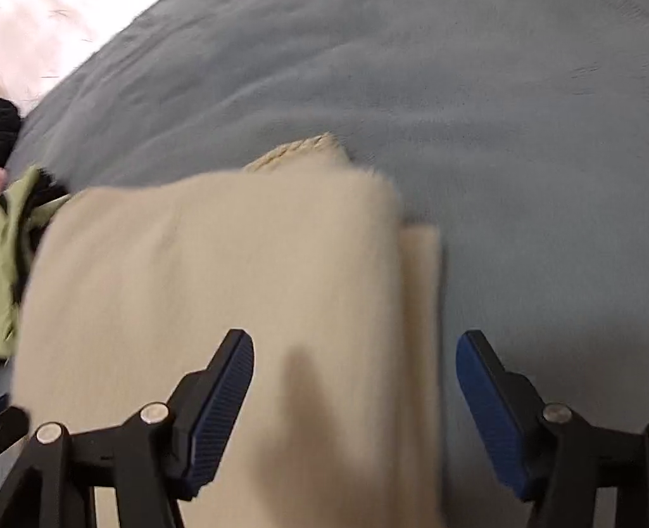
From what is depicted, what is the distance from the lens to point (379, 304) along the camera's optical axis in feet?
0.510

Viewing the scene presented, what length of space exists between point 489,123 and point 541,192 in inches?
2.32

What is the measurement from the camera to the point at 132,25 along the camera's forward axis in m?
0.780

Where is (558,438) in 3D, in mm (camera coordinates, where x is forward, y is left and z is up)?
(64, -47, -38)

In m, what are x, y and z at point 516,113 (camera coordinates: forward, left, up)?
(0.200, -0.115, 0.089)

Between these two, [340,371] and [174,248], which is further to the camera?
[174,248]

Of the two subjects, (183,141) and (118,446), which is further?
(183,141)

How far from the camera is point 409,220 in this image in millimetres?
207

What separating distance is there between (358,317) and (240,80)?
309 mm

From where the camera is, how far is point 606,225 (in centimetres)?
15.1

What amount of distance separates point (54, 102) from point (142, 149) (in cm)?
76.3

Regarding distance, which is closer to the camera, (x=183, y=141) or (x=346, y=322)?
(x=346, y=322)

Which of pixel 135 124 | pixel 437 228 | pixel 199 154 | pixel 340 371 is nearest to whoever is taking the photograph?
pixel 340 371

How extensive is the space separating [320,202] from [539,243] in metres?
0.109

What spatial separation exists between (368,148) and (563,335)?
0.164 m

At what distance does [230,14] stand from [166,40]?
5.89 inches

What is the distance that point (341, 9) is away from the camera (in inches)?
13.34

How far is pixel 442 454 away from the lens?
14.9 cm

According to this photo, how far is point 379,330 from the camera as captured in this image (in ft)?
0.497

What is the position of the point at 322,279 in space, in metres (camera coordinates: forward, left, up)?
(0.162, 0.001, -0.007)

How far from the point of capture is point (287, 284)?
168 millimetres

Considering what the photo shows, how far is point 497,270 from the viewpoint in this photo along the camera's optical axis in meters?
0.172

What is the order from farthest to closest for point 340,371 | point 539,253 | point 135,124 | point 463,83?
point 135,124
point 463,83
point 539,253
point 340,371
